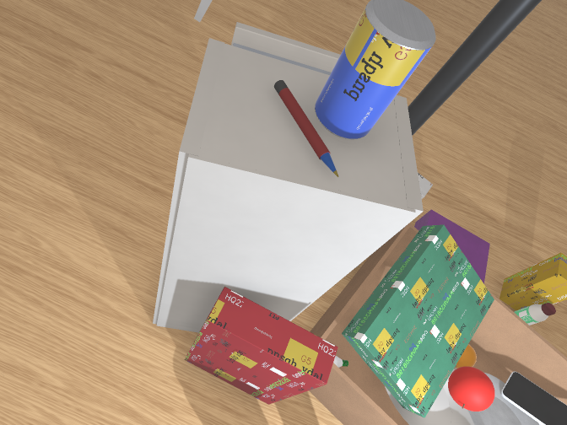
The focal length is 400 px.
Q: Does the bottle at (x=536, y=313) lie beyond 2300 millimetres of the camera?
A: no
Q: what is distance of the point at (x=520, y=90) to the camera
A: 1778 millimetres
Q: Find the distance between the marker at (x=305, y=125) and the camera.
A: 401 millimetres
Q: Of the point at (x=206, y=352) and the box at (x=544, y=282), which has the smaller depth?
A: the point at (x=206, y=352)
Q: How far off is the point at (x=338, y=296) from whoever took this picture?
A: 973 millimetres
